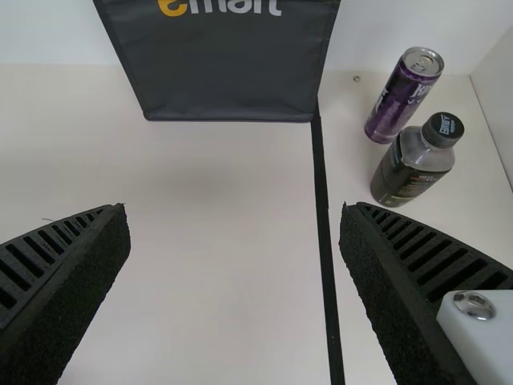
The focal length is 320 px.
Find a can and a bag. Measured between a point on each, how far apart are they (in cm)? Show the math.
Can: at (419, 67), depth ≈ 40.7 cm
Bag: at (200, 59), depth ≈ 45.0 cm
Offset across the image ≈ 29.4 cm
Depth offset = 45.0 - 40.7 = 4.3 cm
Total distance = √(offset across the image² + depth offset²) = √(29.4² + 4.3²) = 29.7 cm
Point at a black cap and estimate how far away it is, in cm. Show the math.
Position in the image: (442, 130)
Edges: (430, 143), (455, 116)
Span in the image = √((455 - 430)² + (143 - 116)²) = 37 px
Physical span ≈ 4.2 cm
Distance from the camera = focal length · physical span / span in the image = 320 · 4.2 / 37 = 36.3 cm
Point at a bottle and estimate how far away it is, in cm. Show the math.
Position in the image: (419, 156)
Edges: (397, 136), (436, 181)
Span in the image = √((436 - 397)² + (181 - 136)²) = 60 px
Physical span ≈ 7.6 cm
Distance from the camera = focal length · physical span / span in the image = 320 · 7.6 / 60 = 40.5 cm
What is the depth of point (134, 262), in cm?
43.8
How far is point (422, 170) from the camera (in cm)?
38.0
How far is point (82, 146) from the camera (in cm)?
52.0
